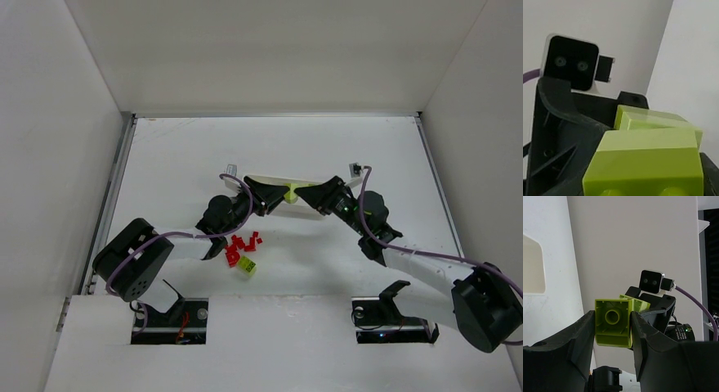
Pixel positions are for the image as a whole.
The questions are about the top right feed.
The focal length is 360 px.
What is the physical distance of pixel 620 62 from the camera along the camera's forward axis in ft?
2.716

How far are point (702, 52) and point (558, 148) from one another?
398mm

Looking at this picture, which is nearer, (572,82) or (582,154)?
(582,154)

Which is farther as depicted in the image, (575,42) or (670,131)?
(575,42)

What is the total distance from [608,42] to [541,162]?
0.608m

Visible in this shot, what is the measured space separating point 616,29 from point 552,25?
0.454ft

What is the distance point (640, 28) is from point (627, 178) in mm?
765

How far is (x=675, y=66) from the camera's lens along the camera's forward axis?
26.08 inches

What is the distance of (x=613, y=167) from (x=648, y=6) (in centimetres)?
77.5

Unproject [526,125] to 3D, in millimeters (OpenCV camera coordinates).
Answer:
(-193, 57, 774)

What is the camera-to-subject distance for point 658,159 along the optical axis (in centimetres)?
10.6

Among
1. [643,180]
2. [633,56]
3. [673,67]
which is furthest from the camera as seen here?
[633,56]

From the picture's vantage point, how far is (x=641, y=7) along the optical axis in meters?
0.836

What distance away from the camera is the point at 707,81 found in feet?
1.747

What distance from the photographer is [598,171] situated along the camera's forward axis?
0.101m

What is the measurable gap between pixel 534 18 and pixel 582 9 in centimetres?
10.2

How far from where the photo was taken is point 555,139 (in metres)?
0.240

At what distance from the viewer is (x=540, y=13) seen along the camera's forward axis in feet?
2.534

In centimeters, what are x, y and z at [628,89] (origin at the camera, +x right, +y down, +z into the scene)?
(1.9, -1.9, 83.5)

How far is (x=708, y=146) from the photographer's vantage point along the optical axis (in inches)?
18.87

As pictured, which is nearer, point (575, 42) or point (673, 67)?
point (575, 42)

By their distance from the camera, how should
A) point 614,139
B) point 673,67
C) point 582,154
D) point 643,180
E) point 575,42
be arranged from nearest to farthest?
point 643,180
point 614,139
point 582,154
point 575,42
point 673,67

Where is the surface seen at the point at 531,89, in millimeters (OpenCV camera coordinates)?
(-181, -17, 773)
